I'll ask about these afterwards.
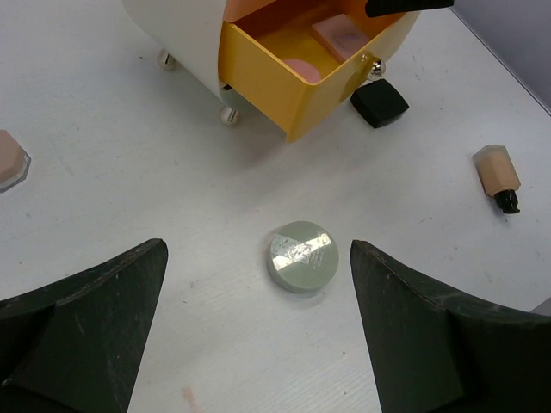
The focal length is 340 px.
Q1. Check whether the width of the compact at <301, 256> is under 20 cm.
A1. yes

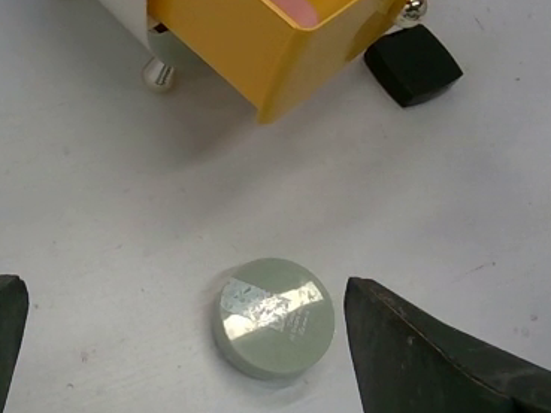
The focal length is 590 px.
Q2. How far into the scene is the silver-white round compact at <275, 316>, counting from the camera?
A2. I'd estimate 37.1 cm.

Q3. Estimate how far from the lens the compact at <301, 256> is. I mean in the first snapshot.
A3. The depth is 36.2 cm.

